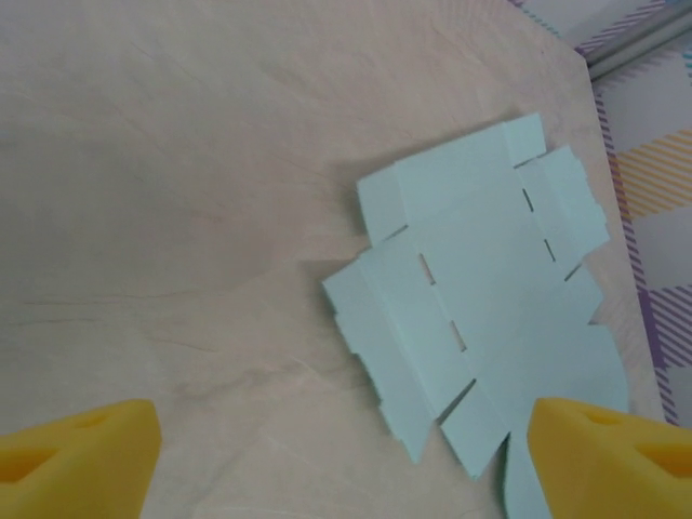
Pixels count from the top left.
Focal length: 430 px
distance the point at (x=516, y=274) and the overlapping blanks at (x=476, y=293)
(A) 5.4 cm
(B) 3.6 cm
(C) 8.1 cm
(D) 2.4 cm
A
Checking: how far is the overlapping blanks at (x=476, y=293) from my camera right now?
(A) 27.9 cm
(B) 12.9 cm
A
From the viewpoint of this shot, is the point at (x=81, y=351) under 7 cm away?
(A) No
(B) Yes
A
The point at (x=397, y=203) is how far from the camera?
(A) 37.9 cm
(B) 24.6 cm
B
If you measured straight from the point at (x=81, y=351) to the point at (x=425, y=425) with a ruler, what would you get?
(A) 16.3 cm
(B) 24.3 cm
A
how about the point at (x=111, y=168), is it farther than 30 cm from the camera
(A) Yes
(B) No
B
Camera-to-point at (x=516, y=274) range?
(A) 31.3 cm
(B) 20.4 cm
A
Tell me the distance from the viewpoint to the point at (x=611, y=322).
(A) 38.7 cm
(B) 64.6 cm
A
